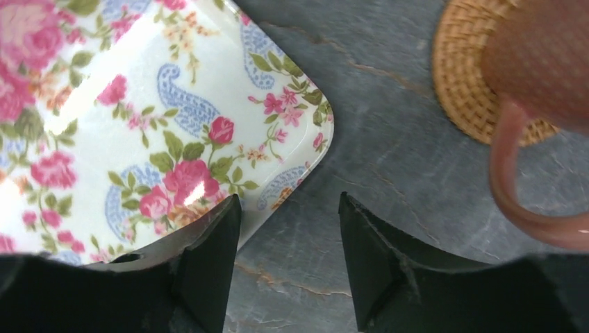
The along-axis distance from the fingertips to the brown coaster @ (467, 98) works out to 0.042 meters.
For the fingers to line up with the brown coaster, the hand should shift 0.090 meters right.
